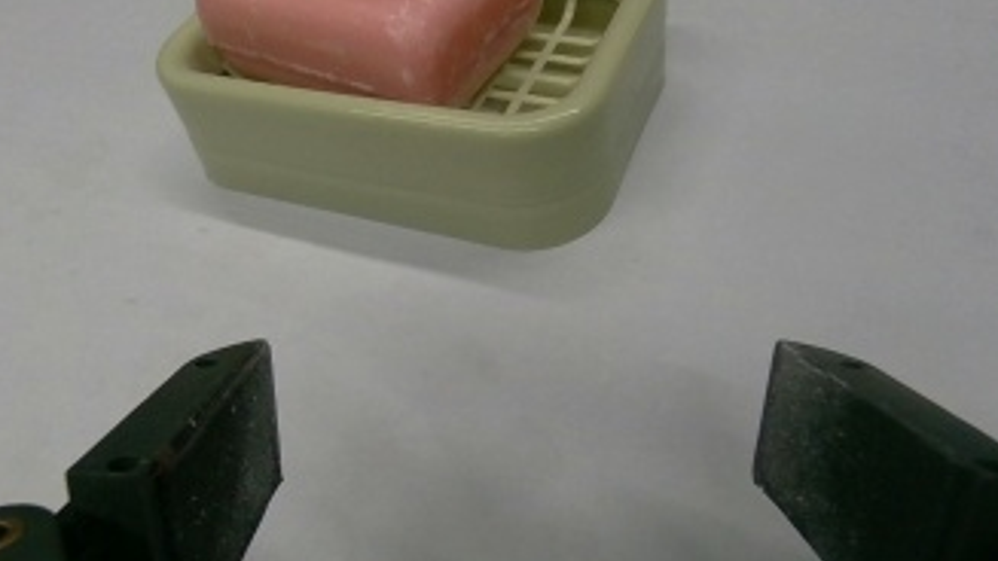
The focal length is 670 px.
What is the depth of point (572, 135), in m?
0.14
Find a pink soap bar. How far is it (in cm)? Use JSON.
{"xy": [398, 44], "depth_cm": 14.4}
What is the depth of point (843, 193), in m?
0.15
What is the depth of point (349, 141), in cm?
15.3
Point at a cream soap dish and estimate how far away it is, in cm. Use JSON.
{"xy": [499, 172], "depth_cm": 14.2}
